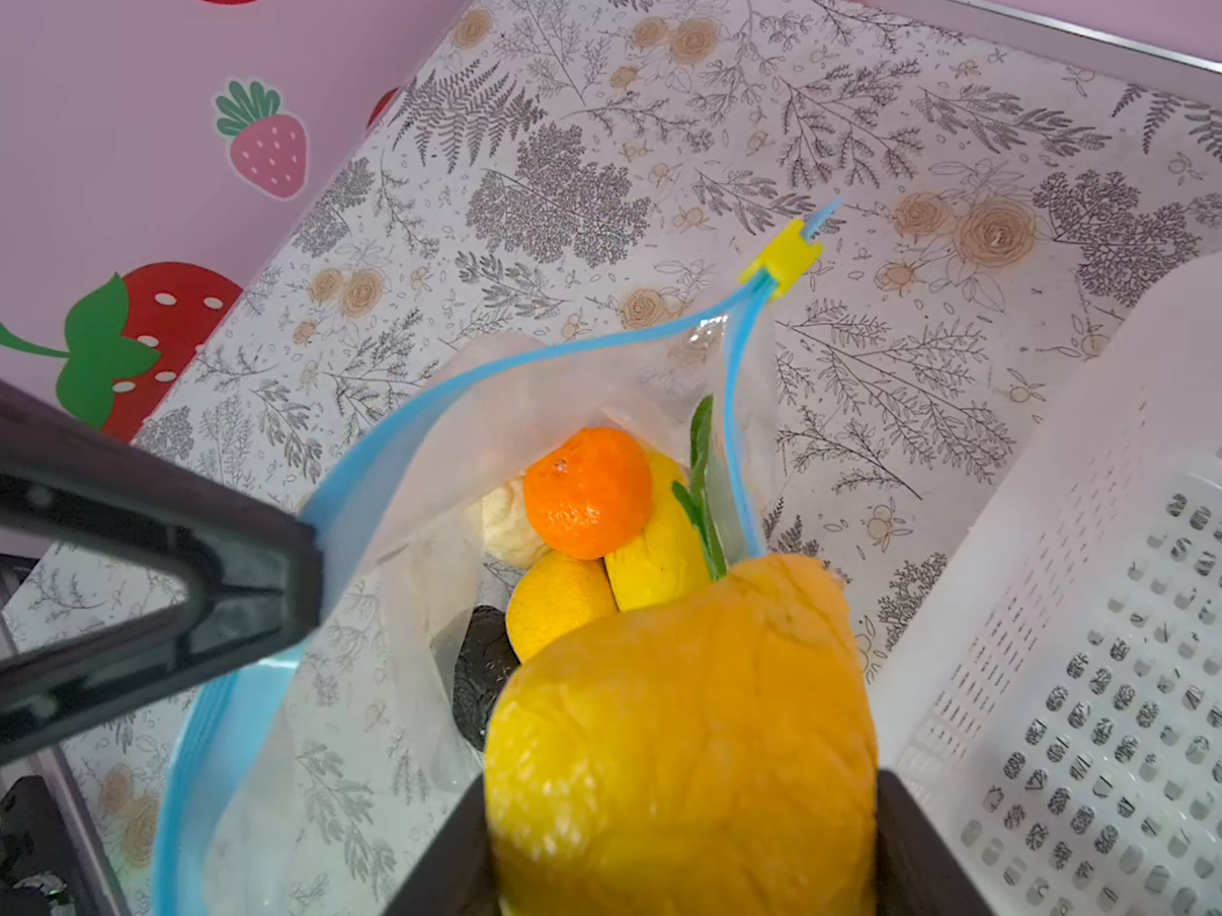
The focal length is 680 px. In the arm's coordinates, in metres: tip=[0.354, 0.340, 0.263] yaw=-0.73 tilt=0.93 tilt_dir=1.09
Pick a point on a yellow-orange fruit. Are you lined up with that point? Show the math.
Yellow-orange fruit: at (676, 698)
Where the gripper would land if lowered straight down: (683, 815)
Error right in the picture ≈ 0.005 m
Error up in the picture ≈ 0.014 m
Picture right, in the arm's axes = (cos(yaw), sin(yaw)) = (cos(-0.73), sin(-0.73)) = (0.745, -0.667)
Picture up, in the arm's axes = (-sin(yaw), cos(yaw)) = (0.667, 0.745)
Move = error right × picture right + error up × picture up = 0.005 × (0.745, -0.667) + 0.014 × (0.667, 0.745) = (0.013, 0.007) m
Target = tip + move = (0.354, 0.340) + (0.013, 0.007) = (0.367, 0.347) m
Distance to move = √(0.013² + 0.007²) = 0.015 m
Lined up (within 0.02 m)? 0.015 < 0.02, so yes
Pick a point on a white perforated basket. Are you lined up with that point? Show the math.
White perforated basket: at (1149, 381)
Where the gripper would land if lowered straight down: (683, 815)
Error right in the picture ≈ 0.123 m
Error up in the picture ≈ 0.119 m
Picture right, in the arm's axes = (cos(yaw), sin(yaw)) = (cos(-0.73), sin(-0.73)) = (0.745, -0.667)
Picture up, in the arm's axes = (-sin(yaw), cos(yaw)) = (0.667, 0.745)
Move = error right × picture right + error up × picture up = 0.123 × (0.745, -0.667) + 0.119 × (0.667, 0.745) = (0.171, 0.007) m
Target = tip + move = (0.354, 0.340) + (0.171, 0.007) = (0.525, 0.347) m
Distance to move = √(0.171² + 0.007²) = 0.171 m
Lined up (within 0.02 m)? 0.171 ≥ 0.02, so no
